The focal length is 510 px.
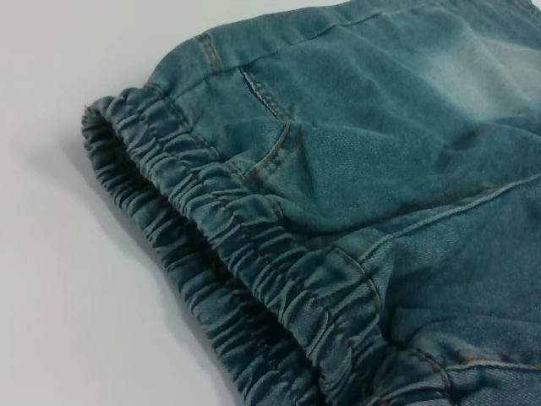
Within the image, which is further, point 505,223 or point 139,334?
point 505,223

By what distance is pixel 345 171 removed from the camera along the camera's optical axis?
11.64 inches

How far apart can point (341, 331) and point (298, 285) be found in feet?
0.089

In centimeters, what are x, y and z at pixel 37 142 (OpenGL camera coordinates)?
(-11.8, 3.3, -27.1)

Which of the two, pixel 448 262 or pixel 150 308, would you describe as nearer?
pixel 150 308

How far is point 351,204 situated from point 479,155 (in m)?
0.106

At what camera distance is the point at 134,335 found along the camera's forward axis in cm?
22.4

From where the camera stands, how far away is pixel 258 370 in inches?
8.78

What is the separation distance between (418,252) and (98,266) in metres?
0.156

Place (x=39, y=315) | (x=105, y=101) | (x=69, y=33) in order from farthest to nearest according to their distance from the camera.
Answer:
(x=69, y=33) > (x=105, y=101) > (x=39, y=315)

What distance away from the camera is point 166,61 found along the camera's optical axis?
300mm

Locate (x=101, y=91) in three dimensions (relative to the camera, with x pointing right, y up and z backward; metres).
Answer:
(-0.097, 0.067, -0.306)

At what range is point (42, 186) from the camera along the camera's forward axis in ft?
0.840

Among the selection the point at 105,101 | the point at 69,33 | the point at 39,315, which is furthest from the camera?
the point at 69,33

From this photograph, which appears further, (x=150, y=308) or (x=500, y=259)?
(x=500, y=259)

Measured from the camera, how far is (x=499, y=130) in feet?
1.150

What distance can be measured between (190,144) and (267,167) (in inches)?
1.70

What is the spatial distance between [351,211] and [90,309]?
0.458 ft

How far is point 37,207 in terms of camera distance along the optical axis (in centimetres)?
24.8

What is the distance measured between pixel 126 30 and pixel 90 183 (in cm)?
13.7

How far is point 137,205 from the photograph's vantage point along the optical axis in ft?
0.831

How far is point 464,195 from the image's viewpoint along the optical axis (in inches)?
12.02

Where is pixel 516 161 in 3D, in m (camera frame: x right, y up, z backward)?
(0.163, 0.029, -0.336)
